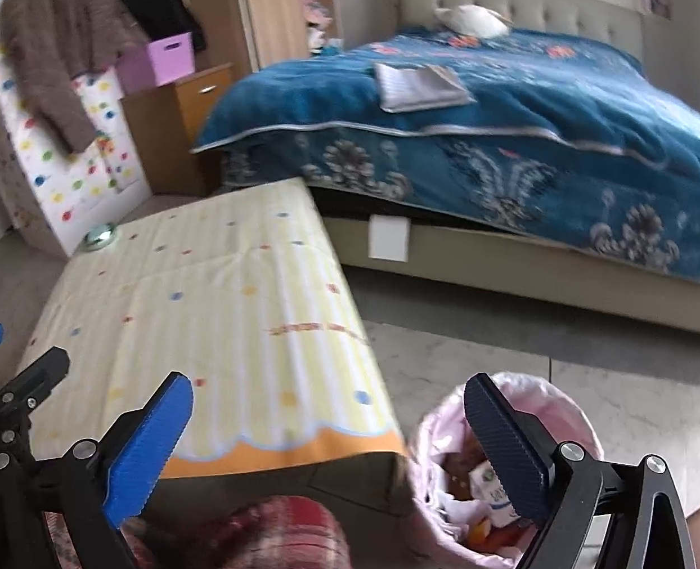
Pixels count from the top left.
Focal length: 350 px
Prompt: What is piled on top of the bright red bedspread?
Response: The bedspread is blue, not red, and a folded light-coloured cloth and a pillow-like white item lie on it.

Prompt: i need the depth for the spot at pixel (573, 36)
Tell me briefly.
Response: Estimated at 140.3 cm.

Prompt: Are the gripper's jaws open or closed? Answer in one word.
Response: Open

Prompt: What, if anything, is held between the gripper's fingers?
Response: The gripper isn't holding anything.

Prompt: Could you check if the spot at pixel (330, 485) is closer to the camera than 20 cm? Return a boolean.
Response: false

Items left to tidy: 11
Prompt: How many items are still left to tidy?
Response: There are 11 items left to tidy.

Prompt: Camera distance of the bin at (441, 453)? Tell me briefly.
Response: I'd estimate 45.4 cm.

